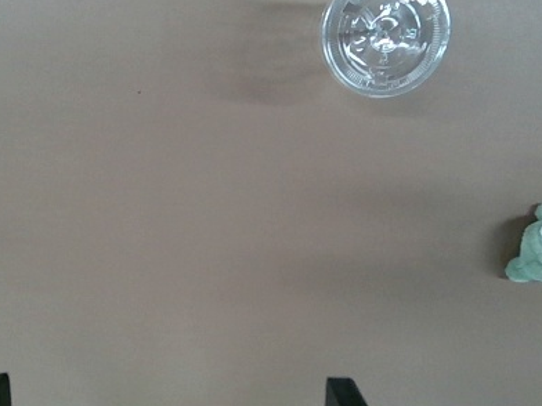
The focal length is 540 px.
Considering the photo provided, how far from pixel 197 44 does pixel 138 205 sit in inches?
7.43

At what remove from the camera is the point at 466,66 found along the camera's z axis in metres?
0.584

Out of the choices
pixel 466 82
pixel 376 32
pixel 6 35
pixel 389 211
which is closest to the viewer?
pixel 376 32

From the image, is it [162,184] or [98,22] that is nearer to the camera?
[98,22]

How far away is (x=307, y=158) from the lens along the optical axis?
1.964 ft

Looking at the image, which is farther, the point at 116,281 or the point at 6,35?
the point at 116,281

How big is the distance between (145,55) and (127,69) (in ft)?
0.079

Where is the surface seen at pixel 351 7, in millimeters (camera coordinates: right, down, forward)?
(61, -151, 418)

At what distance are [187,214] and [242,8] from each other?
0.757 feet

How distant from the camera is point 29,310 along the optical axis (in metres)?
0.625

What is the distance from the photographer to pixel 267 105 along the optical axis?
0.577 metres

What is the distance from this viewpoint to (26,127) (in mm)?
559

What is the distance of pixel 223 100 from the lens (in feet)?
1.872

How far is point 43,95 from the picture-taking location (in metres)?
0.551

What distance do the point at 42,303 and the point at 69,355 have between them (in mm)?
79

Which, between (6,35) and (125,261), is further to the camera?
(125,261)

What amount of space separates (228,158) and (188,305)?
18.9 cm

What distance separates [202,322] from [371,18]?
1.316 feet

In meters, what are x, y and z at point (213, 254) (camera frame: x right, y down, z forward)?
(-0.068, 0.060, 0.624)

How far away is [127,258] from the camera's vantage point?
61.6 centimetres

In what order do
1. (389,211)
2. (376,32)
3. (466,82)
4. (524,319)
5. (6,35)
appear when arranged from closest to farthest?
1. (376,32)
2. (6,35)
3. (466,82)
4. (389,211)
5. (524,319)

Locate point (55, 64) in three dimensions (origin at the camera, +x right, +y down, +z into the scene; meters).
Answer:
(-0.227, -0.148, 0.542)

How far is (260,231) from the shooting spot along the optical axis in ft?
2.035
